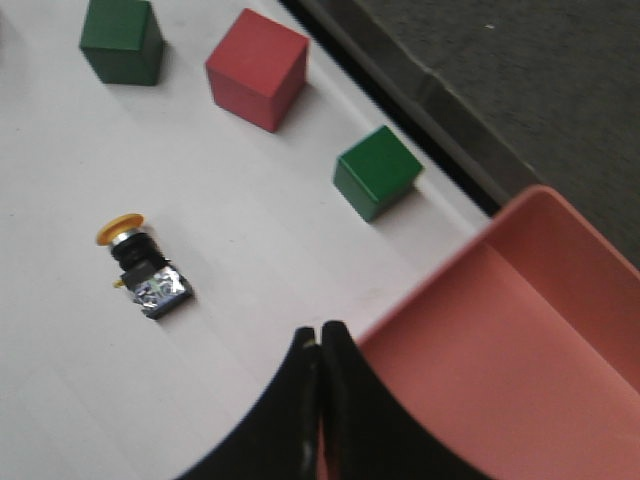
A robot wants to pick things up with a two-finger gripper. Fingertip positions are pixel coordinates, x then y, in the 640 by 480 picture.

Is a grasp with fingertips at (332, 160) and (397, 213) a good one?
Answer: Yes

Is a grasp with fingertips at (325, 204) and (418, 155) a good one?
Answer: No

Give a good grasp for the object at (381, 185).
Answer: [[350, 137], [398, 223]]

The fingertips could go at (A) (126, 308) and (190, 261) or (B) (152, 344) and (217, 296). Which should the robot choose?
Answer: A

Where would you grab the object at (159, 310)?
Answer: [[116, 289], [180, 247]]

